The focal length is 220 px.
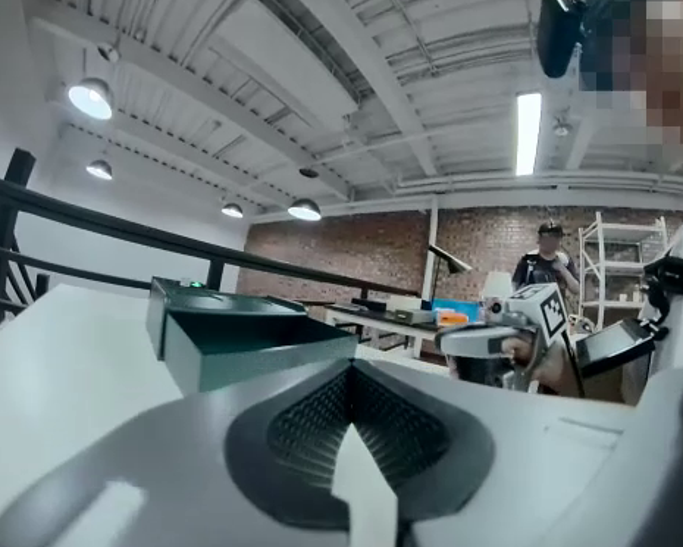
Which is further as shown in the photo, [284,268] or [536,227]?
[536,227]

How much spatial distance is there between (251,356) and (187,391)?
0.075 meters

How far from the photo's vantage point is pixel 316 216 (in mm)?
3387

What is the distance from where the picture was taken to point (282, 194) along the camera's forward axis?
16.840 feet

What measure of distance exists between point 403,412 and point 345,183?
458.5cm

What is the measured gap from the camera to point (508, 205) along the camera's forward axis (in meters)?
2.791

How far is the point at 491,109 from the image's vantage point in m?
1.778

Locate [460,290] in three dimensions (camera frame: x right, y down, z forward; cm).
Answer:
(178.1, 28.0, 309.2)

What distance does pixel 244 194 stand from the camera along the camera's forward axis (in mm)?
5343

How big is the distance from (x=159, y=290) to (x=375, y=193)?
14.424 feet

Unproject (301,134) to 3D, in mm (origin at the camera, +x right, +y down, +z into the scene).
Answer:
(-614, -2074, 2929)

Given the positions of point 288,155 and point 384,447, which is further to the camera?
point 288,155

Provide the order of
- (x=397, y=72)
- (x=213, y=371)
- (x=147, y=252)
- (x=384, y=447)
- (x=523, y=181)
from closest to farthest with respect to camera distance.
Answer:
1. (x=384, y=447)
2. (x=213, y=371)
3. (x=397, y=72)
4. (x=523, y=181)
5. (x=147, y=252)

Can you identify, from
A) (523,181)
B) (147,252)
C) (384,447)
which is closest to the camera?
(384,447)

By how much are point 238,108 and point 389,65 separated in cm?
197.9

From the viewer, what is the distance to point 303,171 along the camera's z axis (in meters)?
3.064

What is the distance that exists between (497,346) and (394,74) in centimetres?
253.1

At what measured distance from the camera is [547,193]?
2.474 m

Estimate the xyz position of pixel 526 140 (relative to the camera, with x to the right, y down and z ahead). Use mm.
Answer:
(1819, -1266, 1539)

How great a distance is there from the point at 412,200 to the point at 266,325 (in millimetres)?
3733

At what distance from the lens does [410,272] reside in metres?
3.605

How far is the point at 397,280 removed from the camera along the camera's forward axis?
3715 millimetres

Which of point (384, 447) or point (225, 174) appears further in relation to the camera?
point (225, 174)
